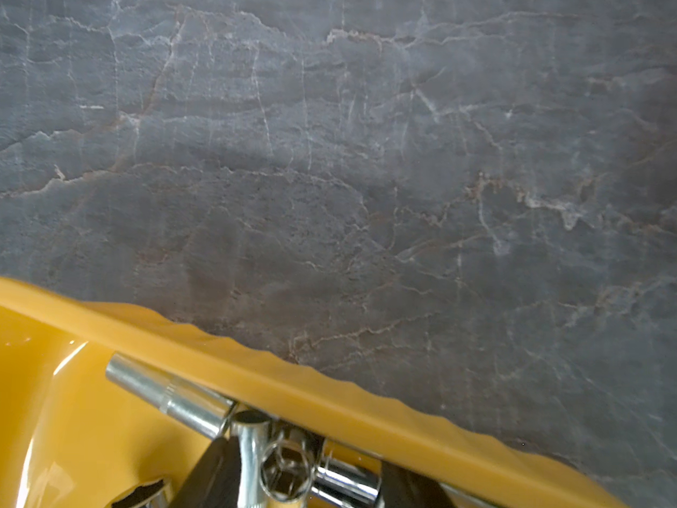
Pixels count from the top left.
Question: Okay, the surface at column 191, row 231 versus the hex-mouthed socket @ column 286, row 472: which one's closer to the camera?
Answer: The hex-mouthed socket @ column 286, row 472, by the look of it.

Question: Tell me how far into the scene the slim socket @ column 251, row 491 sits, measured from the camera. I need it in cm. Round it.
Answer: That's 11 centimeters.

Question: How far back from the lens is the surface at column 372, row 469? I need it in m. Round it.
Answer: It's about 0.12 meters away.

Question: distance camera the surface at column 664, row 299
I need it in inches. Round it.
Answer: I'd estimate 5 inches.

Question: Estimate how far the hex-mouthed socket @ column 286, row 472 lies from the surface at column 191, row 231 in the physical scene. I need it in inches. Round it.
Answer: Around 4 inches, point to point.

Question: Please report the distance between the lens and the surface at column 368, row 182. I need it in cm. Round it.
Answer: Close to 14 centimeters.

